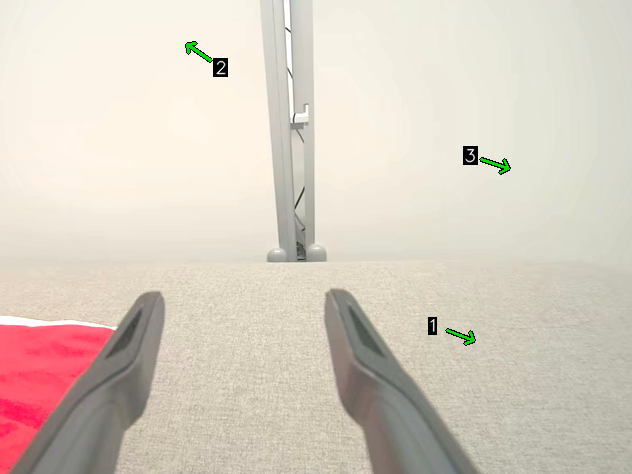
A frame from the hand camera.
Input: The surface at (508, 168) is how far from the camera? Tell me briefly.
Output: About 74.9 centimeters.
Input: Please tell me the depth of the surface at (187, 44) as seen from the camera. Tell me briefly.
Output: It's about 63.5 centimeters away.
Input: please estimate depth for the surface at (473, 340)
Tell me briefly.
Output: Approximately 35.6 centimeters.
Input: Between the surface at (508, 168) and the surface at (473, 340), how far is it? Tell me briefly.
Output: Straight line: 48.0 centimeters.
